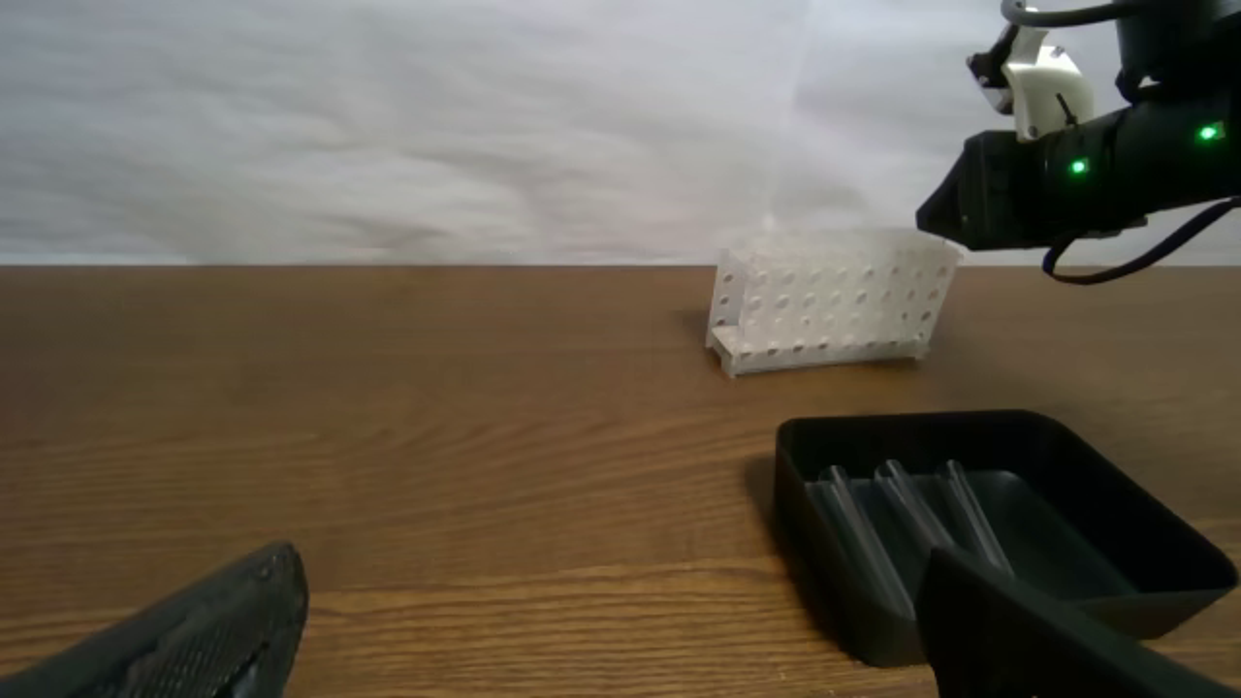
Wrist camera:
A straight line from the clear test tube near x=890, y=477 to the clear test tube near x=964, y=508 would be 4.2 cm long.
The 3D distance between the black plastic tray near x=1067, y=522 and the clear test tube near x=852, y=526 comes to 13.6 cm.
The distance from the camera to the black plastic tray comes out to 35.8 cm.
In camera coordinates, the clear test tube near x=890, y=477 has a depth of 36.7 cm.
